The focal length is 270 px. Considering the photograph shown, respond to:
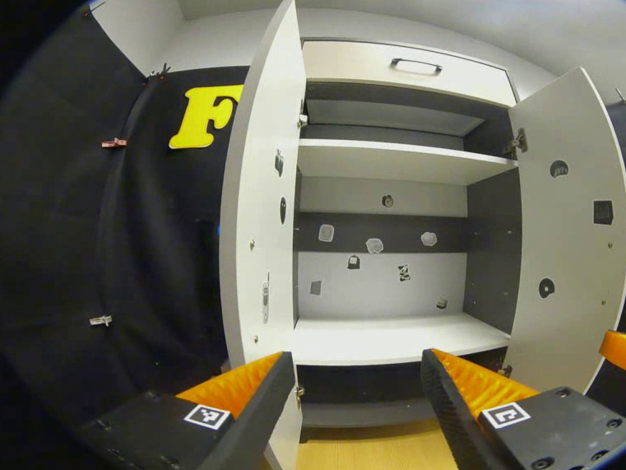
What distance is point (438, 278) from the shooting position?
631mm

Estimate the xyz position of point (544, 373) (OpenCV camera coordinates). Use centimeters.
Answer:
(35.6, 26.3, 24.1)

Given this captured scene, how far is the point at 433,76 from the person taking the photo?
1.333ft

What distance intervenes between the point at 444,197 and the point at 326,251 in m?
0.361

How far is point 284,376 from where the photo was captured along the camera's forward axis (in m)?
0.124

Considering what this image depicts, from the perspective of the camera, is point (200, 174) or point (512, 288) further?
point (200, 174)

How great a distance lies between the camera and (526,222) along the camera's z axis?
0.366m

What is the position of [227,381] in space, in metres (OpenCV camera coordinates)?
(-0.044, 0.078, 0.103)

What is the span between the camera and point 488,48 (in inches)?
35.64

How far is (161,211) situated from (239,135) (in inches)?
26.76

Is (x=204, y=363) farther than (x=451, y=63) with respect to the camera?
Yes

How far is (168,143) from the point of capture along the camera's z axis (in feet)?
2.468

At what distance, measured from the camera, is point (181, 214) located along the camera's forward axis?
733 mm

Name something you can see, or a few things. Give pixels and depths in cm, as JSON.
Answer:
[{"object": "shoe cabinet", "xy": [400, 262], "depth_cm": 63.8}, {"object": "drawer", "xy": [408, 67], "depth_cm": 41.3}]

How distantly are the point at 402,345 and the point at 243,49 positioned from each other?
130.1 cm

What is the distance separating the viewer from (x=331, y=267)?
0.644m

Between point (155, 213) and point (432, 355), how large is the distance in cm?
81.2
